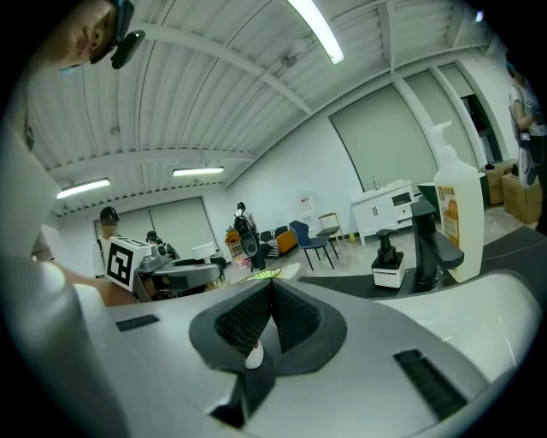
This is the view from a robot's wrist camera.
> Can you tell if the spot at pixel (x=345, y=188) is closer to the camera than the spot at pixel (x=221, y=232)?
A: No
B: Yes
B
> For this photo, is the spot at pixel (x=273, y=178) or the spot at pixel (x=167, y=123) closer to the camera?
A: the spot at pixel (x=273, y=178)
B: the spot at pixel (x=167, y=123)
B
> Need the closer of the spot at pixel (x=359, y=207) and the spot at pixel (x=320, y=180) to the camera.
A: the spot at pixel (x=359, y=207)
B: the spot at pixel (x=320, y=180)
A
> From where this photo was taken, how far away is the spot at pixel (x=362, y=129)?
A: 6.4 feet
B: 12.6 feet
A
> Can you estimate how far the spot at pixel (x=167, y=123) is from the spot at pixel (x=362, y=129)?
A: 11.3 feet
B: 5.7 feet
A
